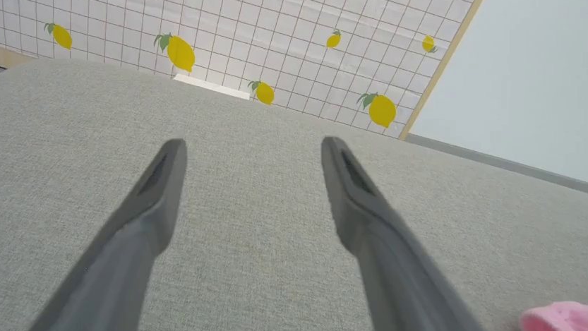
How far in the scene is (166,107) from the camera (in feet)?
1.20

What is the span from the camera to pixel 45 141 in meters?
0.27

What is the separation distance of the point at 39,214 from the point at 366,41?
841 mm

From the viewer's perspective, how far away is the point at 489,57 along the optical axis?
3.616 feet

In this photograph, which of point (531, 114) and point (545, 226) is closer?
point (545, 226)

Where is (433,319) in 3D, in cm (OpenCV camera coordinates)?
(2.3, 2.6, 6.6)

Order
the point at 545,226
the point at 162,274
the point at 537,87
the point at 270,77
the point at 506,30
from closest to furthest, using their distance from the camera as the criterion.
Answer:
the point at 162,274 < the point at 545,226 < the point at 270,77 < the point at 506,30 < the point at 537,87

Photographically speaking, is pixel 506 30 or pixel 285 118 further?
pixel 506 30

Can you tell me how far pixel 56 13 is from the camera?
798 mm

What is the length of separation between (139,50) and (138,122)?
66.4 centimetres

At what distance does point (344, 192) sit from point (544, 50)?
1289mm

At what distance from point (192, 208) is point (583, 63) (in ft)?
4.38

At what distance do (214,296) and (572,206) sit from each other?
0.49 meters

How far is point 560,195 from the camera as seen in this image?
521mm

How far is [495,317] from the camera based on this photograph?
0.28 meters

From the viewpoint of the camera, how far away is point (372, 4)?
837 millimetres

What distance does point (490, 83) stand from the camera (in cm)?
115.4

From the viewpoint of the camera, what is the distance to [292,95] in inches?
38.23

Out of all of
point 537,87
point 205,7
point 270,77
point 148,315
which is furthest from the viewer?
point 537,87

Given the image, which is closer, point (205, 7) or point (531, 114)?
point (205, 7)

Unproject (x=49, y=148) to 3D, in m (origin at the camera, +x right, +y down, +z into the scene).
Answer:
(-0.206, -0.013, 0.264)

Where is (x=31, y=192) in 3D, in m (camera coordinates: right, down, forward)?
(-0.189, 0.021, 0.226)

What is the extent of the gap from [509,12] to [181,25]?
924mm
